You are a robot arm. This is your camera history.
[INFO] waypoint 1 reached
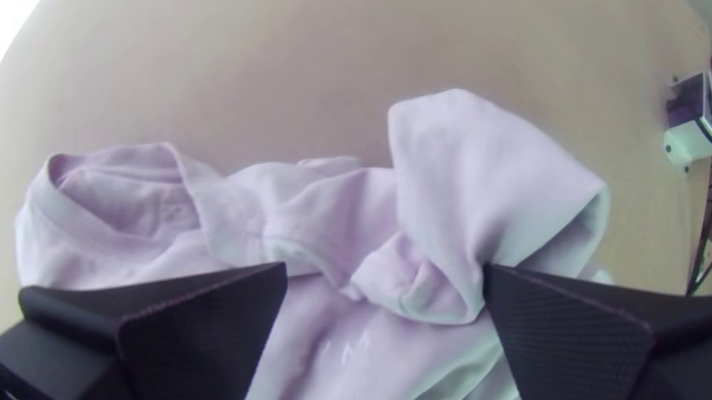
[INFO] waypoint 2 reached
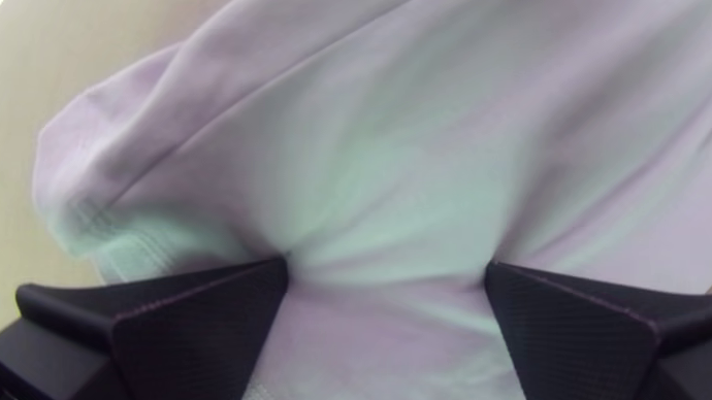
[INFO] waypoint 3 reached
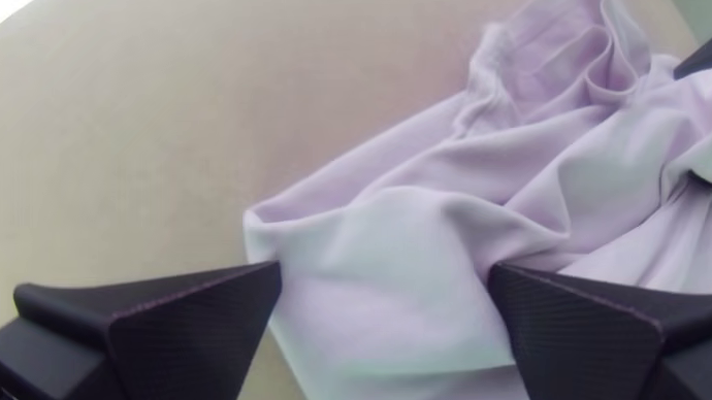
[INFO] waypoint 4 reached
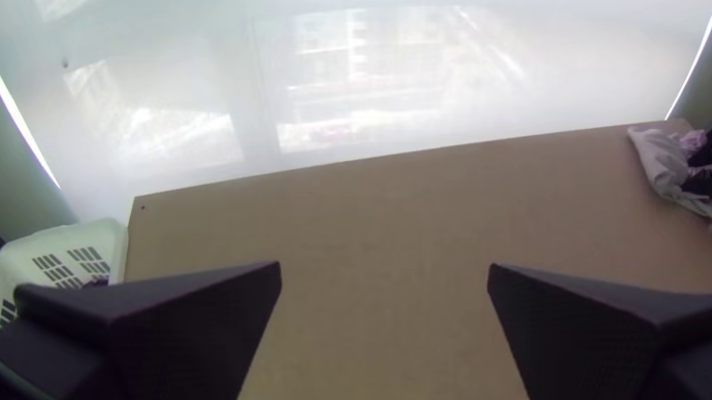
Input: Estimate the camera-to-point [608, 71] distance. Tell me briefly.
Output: About 28.2 in from the camera.
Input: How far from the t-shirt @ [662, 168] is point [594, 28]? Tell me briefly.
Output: Roughly 14.5 in in a straight line.
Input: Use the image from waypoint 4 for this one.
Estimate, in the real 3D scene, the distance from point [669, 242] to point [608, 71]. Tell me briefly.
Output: Estimated: 21.3 in.
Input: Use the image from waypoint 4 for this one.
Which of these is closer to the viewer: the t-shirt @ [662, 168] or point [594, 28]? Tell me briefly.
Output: The t-shirt @ [662, 168] sits closer.
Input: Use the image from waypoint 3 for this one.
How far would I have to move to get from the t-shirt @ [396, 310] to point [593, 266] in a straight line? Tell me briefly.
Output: roughly 2.9 in
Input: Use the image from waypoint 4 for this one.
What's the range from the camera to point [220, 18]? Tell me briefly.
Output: About 20.9 in from the camera.
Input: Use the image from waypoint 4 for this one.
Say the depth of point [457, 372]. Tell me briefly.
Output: 13.3 in, roughly.
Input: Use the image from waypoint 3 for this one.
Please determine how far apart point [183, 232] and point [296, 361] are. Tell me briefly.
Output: Roughly 2.6 in.
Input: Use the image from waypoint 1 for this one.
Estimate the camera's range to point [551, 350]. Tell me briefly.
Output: 2.7 in, roughly.
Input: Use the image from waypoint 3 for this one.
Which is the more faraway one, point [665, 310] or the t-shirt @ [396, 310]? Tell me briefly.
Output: My answer is the t-shirt @ [396, 310].
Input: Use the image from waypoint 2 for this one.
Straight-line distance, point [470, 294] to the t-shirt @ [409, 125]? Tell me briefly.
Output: Just about 2.2 in.
